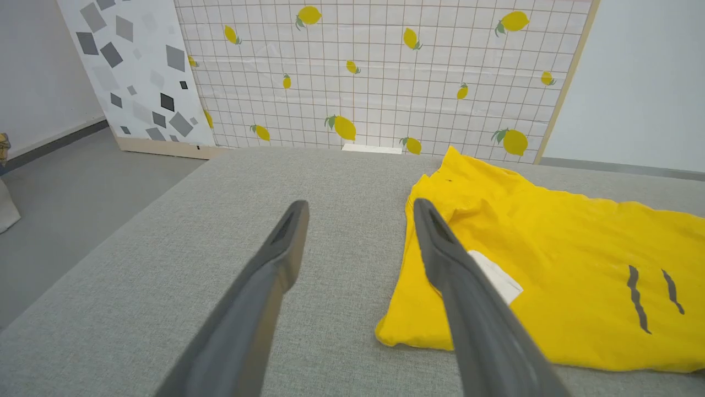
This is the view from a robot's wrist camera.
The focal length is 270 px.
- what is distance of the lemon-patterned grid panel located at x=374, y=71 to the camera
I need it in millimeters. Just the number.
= 863
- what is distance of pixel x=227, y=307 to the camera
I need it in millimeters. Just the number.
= 61
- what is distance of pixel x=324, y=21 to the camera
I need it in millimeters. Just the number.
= 810
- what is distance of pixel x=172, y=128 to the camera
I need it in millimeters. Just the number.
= 1152
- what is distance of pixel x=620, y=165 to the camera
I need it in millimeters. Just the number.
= 1031
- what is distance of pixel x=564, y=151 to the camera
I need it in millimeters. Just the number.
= 1053
